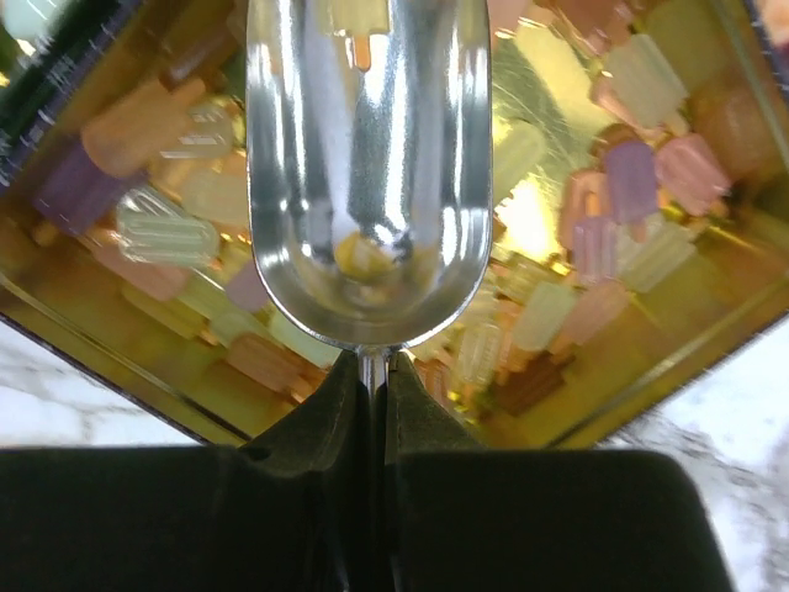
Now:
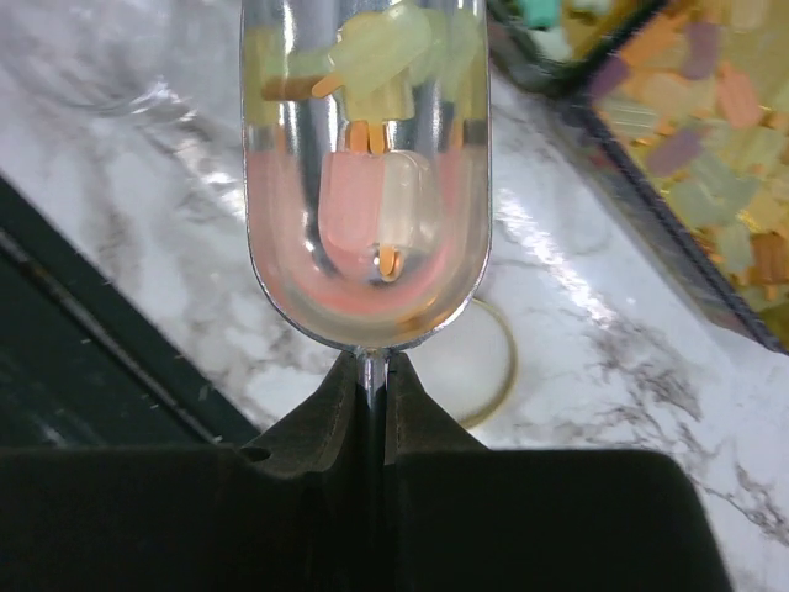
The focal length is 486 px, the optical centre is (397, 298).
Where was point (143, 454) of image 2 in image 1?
on the gripper
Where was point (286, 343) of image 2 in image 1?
out of view
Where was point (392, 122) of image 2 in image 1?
moved
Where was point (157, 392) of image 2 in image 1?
out of view
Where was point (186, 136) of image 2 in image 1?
out of view
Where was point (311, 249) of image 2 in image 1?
moved
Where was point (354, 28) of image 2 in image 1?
out of view
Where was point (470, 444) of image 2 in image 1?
on the gripper
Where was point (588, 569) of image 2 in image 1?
on the gripper
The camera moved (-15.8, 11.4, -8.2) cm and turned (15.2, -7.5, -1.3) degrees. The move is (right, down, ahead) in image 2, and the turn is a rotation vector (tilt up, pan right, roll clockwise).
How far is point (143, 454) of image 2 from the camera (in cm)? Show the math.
Match in image 1: it moves with the camera, so can't triangulate
Depth by eye ~ 3.4 cm
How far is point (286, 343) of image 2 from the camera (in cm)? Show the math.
Match in image 1: out of view, so can't triangulate
Depth by eye ~ 28.7 cm
